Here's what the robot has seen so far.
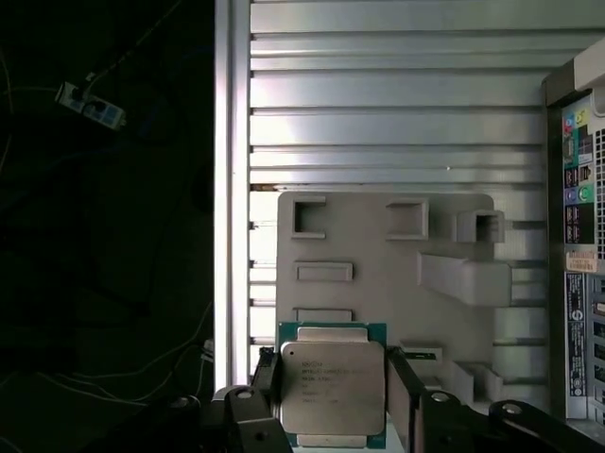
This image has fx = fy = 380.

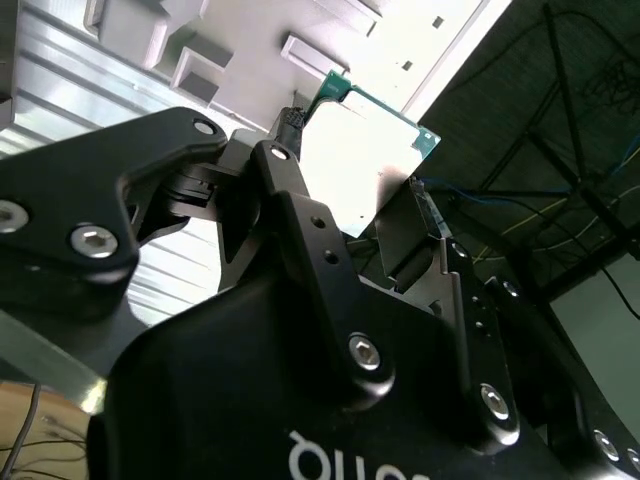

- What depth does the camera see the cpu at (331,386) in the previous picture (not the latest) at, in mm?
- around 148 millimeters
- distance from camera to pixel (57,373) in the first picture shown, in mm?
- around 1244 millimeters
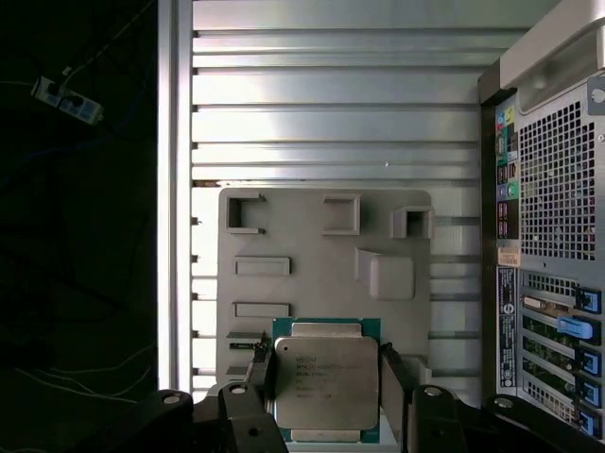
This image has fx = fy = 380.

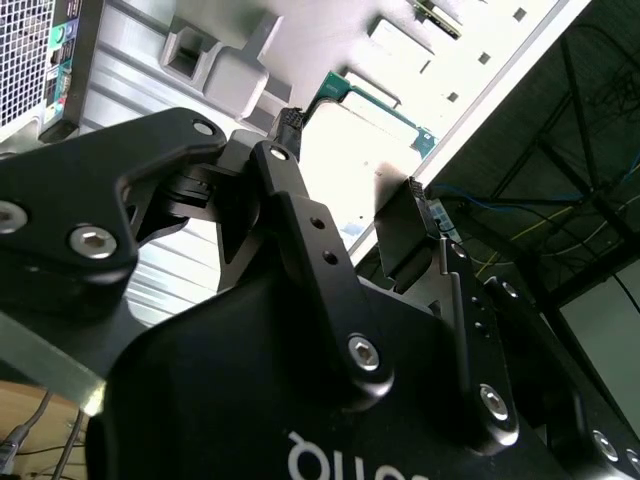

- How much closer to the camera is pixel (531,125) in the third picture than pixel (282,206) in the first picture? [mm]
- 73 millimeters
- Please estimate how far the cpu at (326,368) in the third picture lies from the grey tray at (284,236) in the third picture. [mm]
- around 243 millimeters
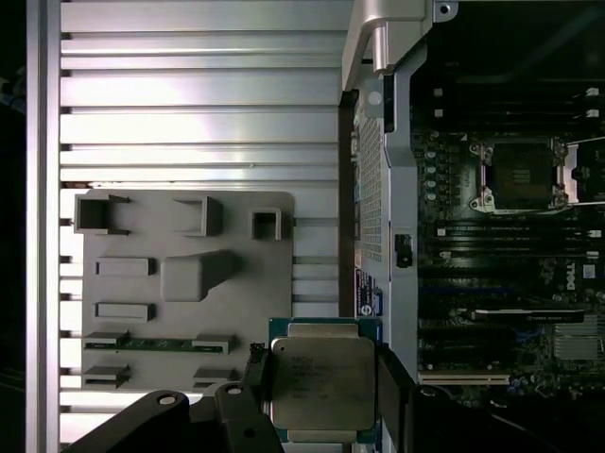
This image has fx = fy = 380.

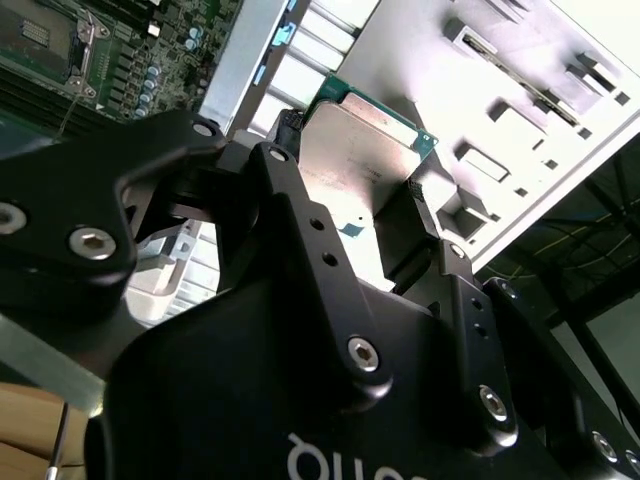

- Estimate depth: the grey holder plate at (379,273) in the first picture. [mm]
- around 377 millimeters
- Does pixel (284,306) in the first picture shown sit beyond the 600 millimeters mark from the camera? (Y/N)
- N
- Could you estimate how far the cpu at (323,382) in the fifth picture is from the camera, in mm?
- around 151 millimeters
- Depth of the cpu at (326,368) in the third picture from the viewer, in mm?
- around 150 millimeters
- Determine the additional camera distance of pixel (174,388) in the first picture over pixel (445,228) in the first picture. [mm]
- around 848 millimeters
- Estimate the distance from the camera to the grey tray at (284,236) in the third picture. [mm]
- around 385 millimeters
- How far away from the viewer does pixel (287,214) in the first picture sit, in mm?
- around 382 millimeters
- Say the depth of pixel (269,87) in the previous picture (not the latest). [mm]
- around 390 millimeters
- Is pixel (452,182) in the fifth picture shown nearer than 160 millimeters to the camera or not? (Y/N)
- N
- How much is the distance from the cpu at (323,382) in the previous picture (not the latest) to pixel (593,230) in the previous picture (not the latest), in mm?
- around 340 millimeters
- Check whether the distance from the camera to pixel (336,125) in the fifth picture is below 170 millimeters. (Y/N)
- N
